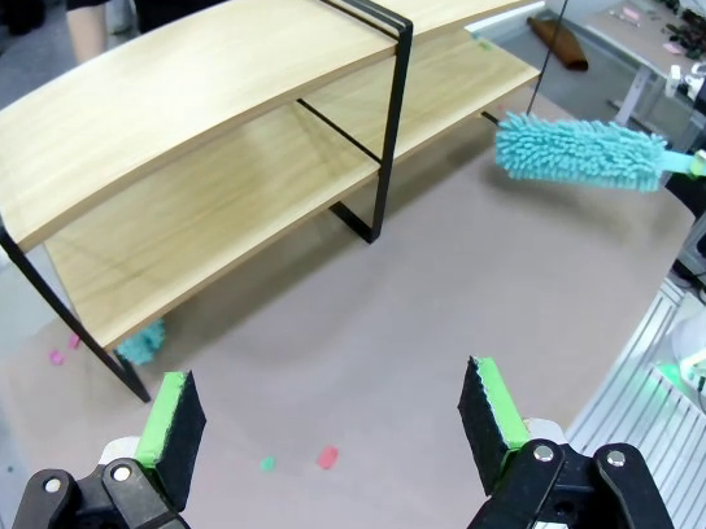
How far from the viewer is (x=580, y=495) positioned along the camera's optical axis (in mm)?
88

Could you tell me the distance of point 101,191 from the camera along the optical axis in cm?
31.4

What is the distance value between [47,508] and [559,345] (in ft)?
2.23

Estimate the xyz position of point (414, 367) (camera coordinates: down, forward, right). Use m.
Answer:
(0.137, 0.612, 0.082)

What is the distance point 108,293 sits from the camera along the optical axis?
0.46 metres

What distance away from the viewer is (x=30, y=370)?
1.826ft

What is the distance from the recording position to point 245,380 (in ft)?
1.92

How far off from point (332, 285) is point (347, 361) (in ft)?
0.38

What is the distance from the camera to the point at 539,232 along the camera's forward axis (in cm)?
75.4

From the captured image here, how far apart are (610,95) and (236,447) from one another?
297.3 cm

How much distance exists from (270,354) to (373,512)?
0.24 meters

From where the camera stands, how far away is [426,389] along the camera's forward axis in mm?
596

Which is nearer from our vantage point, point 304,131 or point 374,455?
point 374,455

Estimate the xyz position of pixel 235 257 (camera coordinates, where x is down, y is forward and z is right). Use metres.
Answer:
(-0.008, 0.498, -0.127)

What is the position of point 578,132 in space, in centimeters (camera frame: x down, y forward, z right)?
(-20.9, 67.6, 36.2)

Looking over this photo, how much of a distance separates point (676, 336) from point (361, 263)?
2.177 ft

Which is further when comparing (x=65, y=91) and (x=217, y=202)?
(x=217, y=202)

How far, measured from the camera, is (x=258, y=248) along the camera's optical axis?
515 millimetres

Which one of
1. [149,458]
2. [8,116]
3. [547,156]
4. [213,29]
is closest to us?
[149,458]

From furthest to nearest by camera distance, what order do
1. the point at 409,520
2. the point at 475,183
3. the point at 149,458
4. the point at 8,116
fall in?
the point at 475,183, the point at 409,520, the point at 8,116, the point at 149,458

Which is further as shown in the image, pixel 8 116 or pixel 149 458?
pixel 8 116

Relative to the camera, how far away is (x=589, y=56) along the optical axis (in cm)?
279.2

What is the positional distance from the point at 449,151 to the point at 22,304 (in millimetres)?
1379
